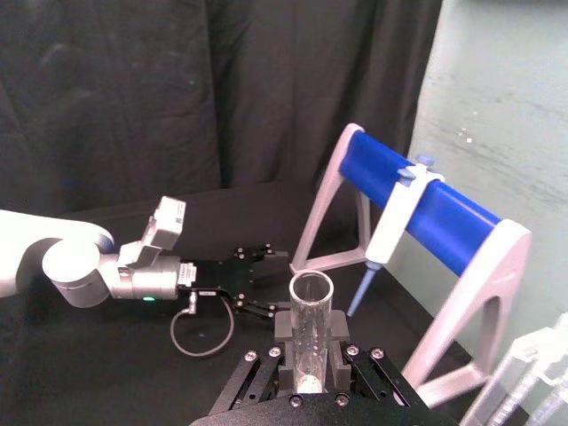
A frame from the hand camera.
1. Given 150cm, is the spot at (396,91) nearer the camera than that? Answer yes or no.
yes
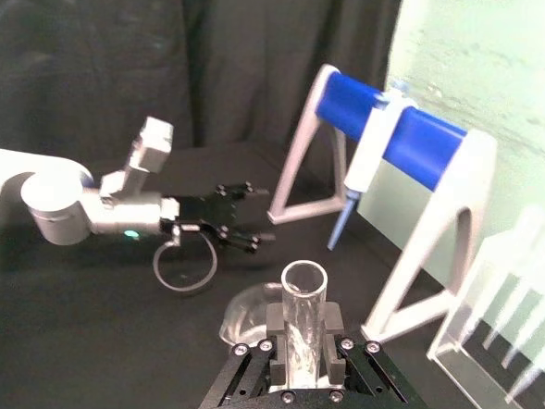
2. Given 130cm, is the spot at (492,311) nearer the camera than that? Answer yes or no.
yes
